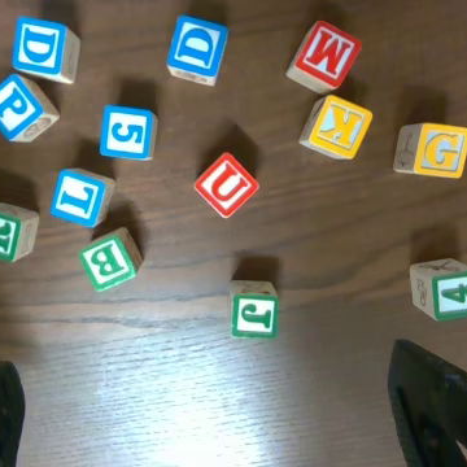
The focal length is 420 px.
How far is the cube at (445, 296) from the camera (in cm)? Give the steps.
Actual span ≈ 4.1 cm
Endpoints: (445, 260), (445, 319)
Span in pixels = 319 - 260 = 59 px
Distance from the camera = focal length * actual span / span in pixels = 420 * 4.1 / 59 = 29.2 cm
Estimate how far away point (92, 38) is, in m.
0.279
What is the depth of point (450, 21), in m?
0.269
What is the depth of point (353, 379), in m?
0.312
